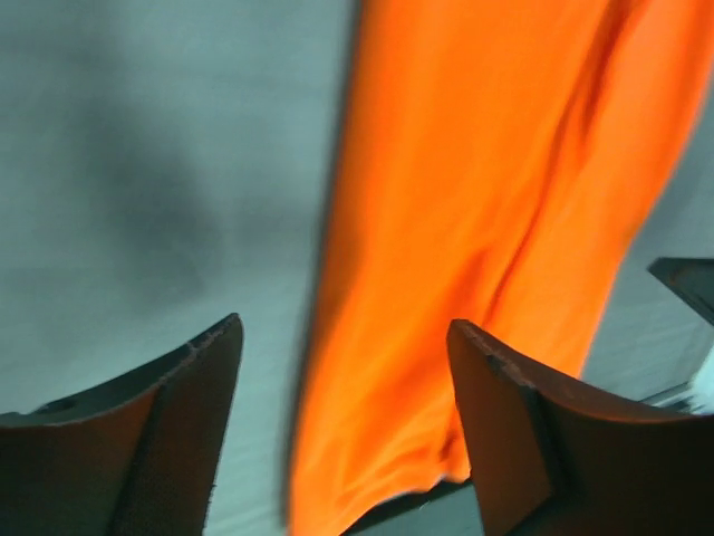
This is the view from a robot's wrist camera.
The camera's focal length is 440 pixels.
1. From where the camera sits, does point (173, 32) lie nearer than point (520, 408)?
No.
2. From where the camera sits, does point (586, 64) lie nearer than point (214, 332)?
No.
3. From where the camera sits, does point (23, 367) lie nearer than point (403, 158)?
Yes.
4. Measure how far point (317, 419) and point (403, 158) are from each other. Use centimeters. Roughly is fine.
13
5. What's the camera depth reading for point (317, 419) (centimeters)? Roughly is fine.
21
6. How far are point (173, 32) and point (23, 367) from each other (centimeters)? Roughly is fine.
12
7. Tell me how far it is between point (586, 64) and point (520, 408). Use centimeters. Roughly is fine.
19
